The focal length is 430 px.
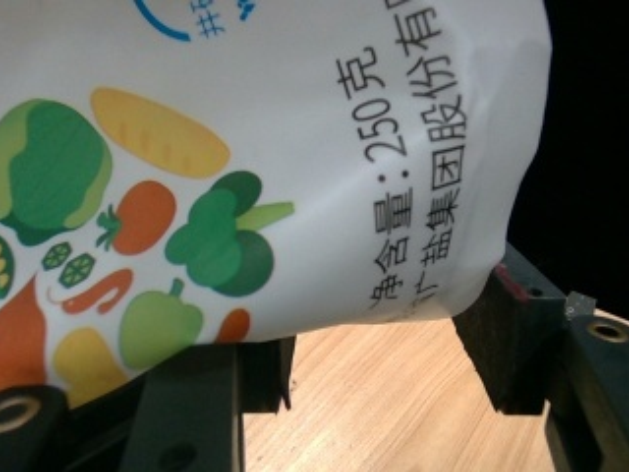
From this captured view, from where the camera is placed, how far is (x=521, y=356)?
0.235ft

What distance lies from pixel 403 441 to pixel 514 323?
0.568ft

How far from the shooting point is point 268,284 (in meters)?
0.061

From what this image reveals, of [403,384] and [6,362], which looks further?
[403,384]

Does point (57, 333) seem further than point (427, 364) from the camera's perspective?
No

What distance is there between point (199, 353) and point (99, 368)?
0.014 meters

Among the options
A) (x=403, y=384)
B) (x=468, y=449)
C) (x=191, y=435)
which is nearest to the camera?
(x=191, y=435)

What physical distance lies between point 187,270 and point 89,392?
24 mm

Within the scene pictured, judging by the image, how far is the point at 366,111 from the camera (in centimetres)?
5.6

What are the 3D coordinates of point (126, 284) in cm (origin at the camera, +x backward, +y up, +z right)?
(-6.1, -0.7, -2.6)

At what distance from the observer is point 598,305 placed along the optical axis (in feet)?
1.157

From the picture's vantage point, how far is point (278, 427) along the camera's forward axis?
22.0 centimetres

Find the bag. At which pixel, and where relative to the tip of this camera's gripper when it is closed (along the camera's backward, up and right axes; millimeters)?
[213,168], offset (55, 17, -28)

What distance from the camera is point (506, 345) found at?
2.88 inches

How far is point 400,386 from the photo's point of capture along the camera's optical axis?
25.0cm

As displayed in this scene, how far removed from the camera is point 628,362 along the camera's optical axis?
5.9cm

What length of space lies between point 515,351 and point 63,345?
7.1cm

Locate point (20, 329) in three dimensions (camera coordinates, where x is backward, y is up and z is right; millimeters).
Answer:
(-62, -13, -41)
